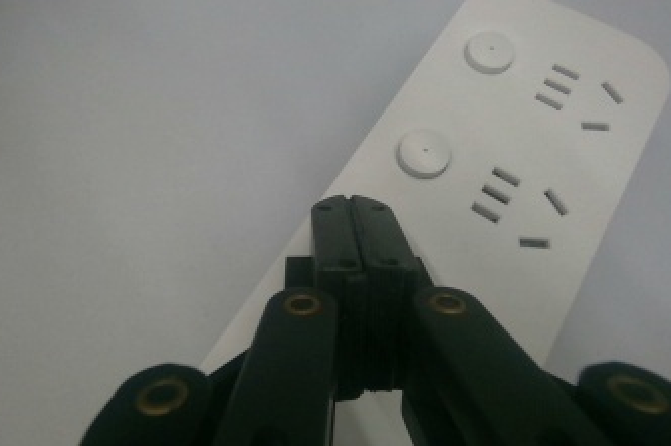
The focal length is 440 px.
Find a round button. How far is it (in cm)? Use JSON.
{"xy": [489, 51], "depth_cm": 13.3}
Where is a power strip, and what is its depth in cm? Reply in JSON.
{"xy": [499, 151], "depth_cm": 12.2}
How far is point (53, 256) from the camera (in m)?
0.146
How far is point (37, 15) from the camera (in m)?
0.186
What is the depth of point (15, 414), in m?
0.128
